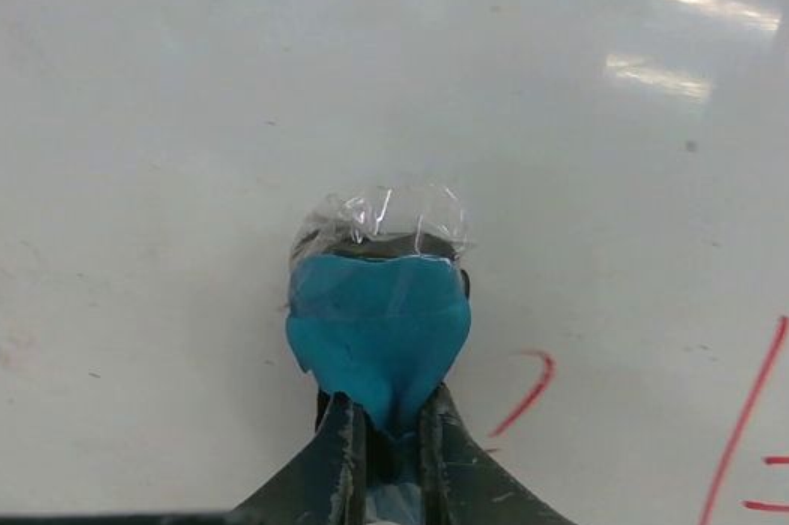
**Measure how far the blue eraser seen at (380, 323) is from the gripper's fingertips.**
1.3in

